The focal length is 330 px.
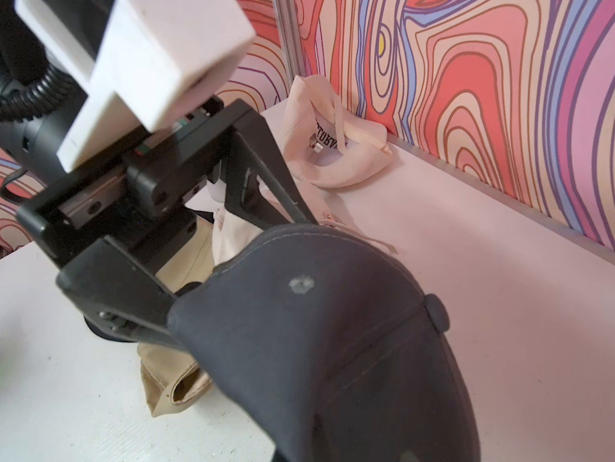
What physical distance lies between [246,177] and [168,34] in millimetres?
109

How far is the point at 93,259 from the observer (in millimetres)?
128

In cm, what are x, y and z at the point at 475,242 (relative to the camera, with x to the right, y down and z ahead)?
(23.0, 1.6, 44.8)

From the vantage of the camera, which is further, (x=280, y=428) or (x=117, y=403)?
(x=117, y=403)

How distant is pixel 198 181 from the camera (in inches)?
7.17

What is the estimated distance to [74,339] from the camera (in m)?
0.456

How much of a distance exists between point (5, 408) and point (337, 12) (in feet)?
2.572

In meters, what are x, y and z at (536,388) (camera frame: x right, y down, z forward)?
(0.232, 0.149, 0.321)

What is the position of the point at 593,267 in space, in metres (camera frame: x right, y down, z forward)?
(0.349, 0.043, 0.395)

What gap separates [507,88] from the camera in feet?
1.473

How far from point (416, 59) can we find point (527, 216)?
0.950 ft

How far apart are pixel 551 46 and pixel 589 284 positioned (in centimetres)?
26.3

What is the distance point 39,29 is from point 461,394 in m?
0.190

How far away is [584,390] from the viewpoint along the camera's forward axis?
313 millimetres

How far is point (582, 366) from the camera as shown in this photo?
32.8 centimetres

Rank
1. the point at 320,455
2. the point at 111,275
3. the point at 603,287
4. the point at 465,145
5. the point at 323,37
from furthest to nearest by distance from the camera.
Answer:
the point at 323,37, the point at 465,145, the point at 603,287, the point at 111,275, the point at 320,455

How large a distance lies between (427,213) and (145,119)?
0.455 metres

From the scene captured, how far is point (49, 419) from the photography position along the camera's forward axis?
38.6 centimetres

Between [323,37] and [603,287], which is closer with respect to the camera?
[603,287]

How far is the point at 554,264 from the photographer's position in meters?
0.406

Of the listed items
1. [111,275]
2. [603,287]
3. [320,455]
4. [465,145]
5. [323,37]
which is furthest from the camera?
[323,37]

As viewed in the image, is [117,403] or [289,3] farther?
[289,3]

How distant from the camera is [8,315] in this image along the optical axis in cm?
50.8
